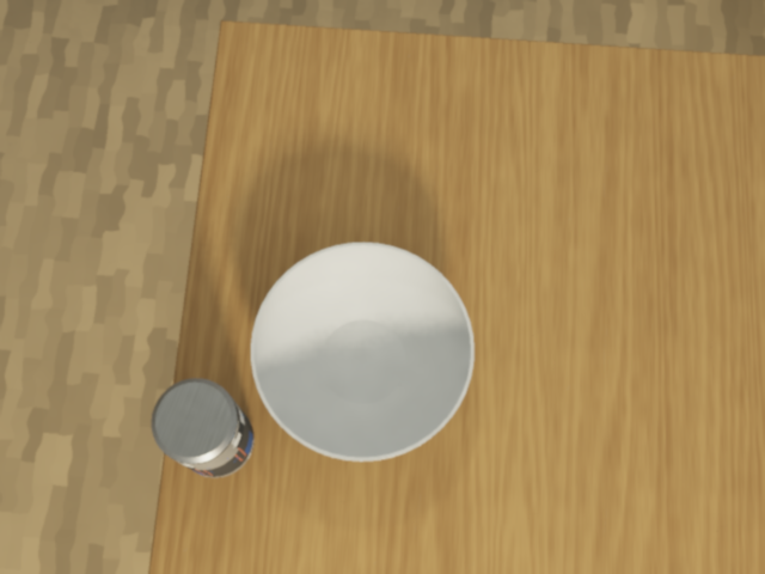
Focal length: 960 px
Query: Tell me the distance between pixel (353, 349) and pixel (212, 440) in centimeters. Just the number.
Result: 19
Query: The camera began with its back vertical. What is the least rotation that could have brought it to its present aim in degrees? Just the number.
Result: 73
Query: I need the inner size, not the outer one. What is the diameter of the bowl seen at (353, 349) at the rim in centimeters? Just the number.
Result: 19
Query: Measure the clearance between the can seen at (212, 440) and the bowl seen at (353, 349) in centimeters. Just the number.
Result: 2
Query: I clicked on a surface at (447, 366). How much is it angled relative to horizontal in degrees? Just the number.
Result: 39
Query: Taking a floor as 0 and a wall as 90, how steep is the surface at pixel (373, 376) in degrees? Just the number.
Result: 0
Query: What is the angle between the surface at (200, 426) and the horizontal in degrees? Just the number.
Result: 0
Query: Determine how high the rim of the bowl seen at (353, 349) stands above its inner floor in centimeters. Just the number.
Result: 5
